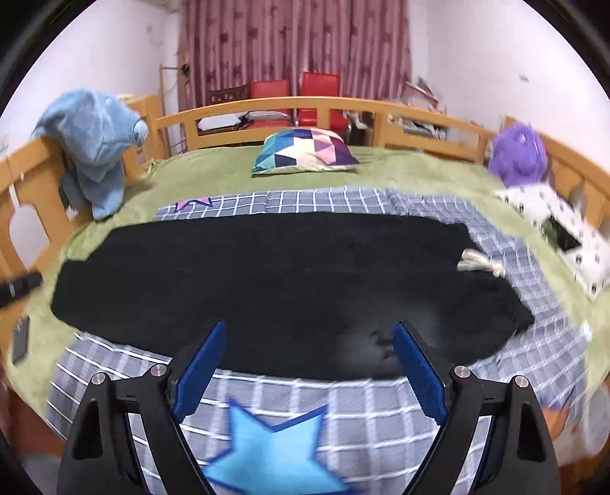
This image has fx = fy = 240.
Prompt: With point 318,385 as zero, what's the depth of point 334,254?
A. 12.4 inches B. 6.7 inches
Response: B

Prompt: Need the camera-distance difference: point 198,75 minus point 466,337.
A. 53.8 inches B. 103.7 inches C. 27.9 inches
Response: A

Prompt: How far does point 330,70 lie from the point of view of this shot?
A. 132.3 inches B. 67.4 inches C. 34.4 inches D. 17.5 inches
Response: B

